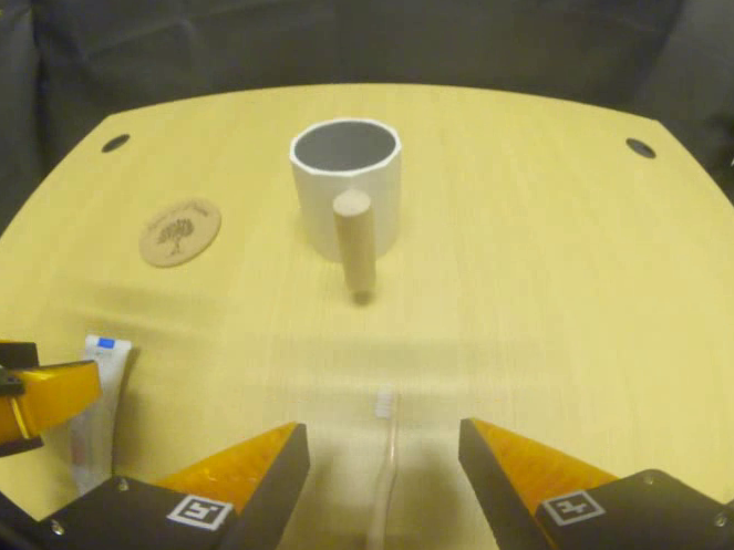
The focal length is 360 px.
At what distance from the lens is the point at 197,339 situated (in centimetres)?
25.7

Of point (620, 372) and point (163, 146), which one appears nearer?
point (620, 372)

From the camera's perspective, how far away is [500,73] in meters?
0.502

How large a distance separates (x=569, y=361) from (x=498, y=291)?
8.5cm

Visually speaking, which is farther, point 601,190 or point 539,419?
point 601,190

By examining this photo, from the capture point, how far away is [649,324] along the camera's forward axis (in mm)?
233

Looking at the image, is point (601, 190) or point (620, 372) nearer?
point (620, 372)

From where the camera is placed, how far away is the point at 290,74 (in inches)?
22.41

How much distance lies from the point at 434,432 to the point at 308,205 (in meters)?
0.197

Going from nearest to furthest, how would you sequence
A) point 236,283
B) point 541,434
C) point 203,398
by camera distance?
point 541,434
point 203,398
point 236,283

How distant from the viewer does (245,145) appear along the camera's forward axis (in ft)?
1.378

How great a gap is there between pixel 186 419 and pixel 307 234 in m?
0.208

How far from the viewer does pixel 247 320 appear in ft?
0.872

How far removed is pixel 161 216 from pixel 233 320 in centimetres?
18.4

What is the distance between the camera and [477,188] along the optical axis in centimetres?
34.2

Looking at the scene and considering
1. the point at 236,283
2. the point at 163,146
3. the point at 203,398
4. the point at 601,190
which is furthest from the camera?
the point at 163,146

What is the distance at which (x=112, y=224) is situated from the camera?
346 millimetres

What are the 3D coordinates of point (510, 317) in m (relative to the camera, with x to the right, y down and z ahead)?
(0.109, 0.037, 0.253)

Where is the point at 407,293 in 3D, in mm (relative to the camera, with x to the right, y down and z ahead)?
(32, 17, 273)

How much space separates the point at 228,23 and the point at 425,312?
678mm

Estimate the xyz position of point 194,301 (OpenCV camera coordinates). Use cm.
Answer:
(-14.8, 2.7, 27.9)

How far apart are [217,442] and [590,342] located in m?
0.288

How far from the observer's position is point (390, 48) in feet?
1.639
